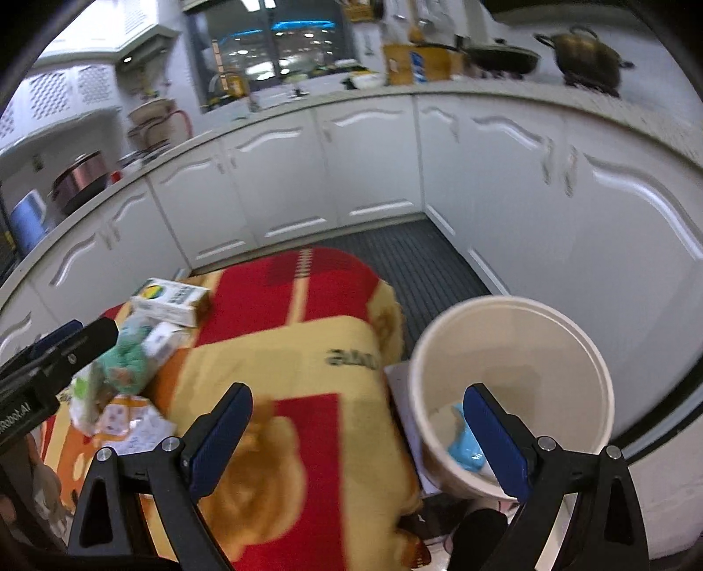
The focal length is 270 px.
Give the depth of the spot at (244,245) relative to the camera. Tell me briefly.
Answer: Roughly 1.362 m.
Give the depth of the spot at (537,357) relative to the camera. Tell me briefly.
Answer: Roughly 0.324 m.
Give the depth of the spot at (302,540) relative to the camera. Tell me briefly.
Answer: Roughly 0.127 m.
